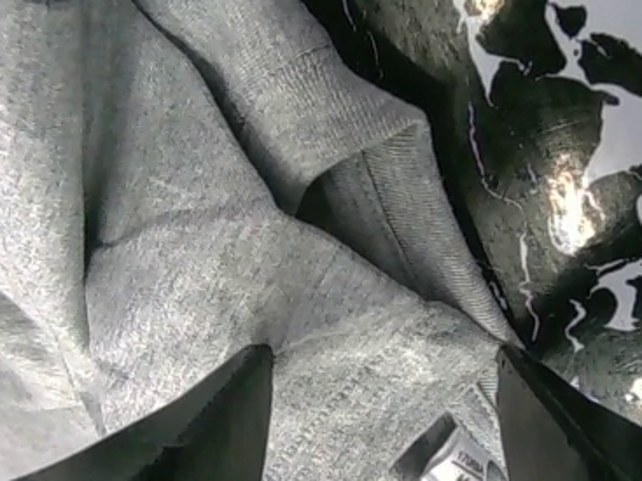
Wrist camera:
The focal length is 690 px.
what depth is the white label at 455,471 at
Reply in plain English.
16.3 cm or so.
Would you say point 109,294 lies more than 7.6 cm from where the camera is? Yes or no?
yes
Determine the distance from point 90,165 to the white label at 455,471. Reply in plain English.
~11.1 cm
